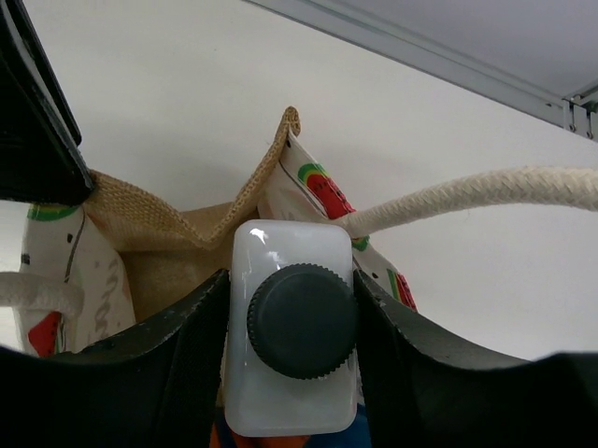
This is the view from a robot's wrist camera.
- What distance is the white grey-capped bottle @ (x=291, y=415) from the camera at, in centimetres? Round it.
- 12 cm
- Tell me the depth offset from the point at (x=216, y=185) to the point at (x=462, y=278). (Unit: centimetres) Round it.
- 5 cm
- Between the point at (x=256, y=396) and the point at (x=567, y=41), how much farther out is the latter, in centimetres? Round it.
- 32 cm
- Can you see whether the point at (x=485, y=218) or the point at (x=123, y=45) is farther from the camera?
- the point at (x=485, y=218)
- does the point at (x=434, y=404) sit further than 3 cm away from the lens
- yes
